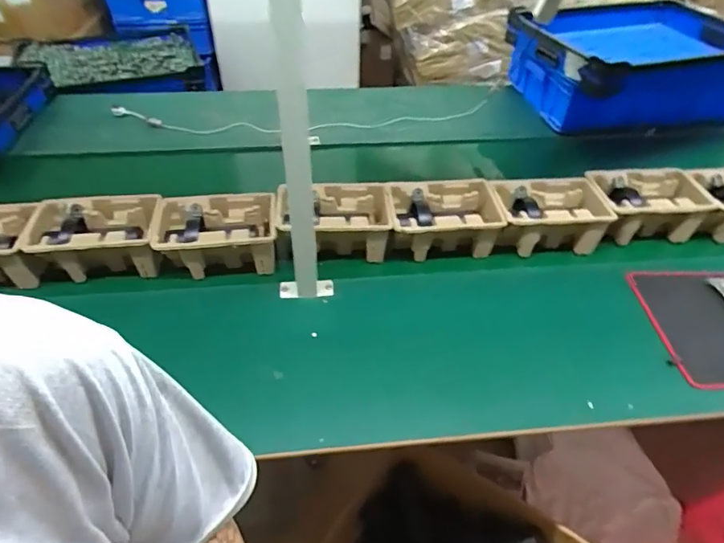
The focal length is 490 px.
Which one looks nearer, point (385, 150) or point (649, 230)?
point (649, 230)

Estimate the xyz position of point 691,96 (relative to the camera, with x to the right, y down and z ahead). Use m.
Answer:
(0.884, -0.469, 1.304)

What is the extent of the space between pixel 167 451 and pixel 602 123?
140.2 cm

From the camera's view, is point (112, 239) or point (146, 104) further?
point (146, 104)

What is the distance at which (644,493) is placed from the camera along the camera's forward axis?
4.224 feet

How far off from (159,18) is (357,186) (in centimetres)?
114.2

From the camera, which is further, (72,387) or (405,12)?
(405,12)

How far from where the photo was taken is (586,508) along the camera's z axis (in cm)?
135.4

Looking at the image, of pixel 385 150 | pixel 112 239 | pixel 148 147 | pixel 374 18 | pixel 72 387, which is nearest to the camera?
pixel 72 387

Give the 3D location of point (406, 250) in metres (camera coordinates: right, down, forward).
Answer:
(0.091, -0.044, 1.004)

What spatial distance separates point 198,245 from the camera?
85.9 cm

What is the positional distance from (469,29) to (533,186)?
113.8 cm

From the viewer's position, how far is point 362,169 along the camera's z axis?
55.17 inches

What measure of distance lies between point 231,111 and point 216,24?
66.2 cm

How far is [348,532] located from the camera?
1185mm

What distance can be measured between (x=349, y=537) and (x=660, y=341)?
32.53 inches

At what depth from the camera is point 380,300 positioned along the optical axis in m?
0.94

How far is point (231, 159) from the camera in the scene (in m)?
1.23

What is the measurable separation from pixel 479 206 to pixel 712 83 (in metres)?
0.80

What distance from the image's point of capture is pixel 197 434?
0.38 m

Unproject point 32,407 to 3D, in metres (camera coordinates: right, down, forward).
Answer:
(-0.137, 0.056, 0.203)

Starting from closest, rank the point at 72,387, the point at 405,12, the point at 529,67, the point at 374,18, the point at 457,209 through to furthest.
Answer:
1. the point at 72,387
2. the point at 457,209
3. the point at 529,67
4. the point at 405,12
5. the point at 374,18

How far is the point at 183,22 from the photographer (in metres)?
1.68
